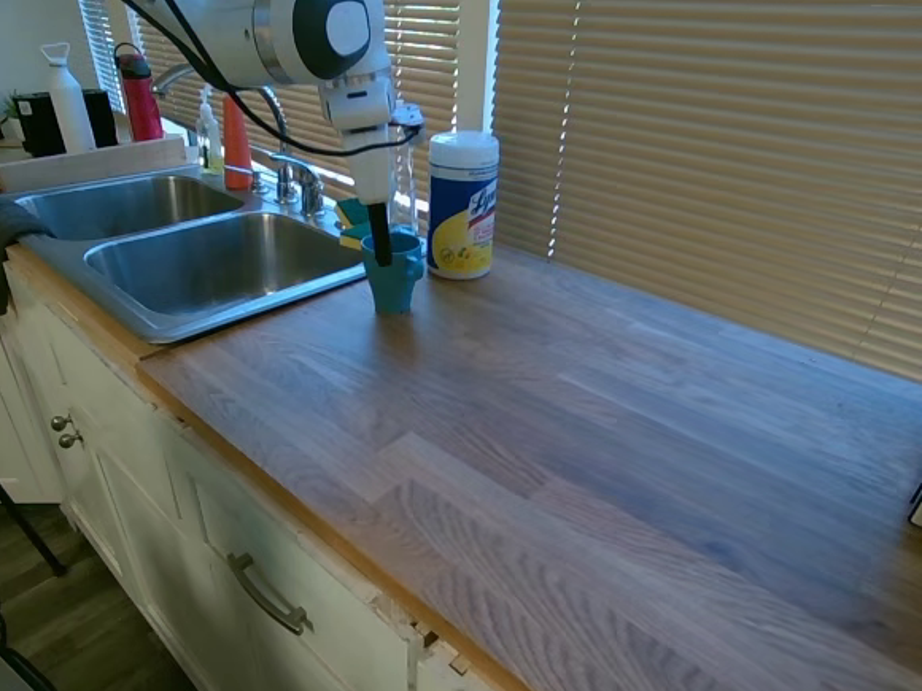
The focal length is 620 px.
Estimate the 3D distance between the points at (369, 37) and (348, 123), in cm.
8.3
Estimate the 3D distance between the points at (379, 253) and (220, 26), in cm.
29.2
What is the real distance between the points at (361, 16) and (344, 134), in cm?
11.1
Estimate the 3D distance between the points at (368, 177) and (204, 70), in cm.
19.3
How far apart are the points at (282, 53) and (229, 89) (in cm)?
11.4
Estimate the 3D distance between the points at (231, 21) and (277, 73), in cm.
5.9
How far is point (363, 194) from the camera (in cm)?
67.7
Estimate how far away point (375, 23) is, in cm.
64.7
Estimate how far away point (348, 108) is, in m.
0.646
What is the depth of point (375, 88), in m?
0.667
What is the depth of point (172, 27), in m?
0.580
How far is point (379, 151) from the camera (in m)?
0.658
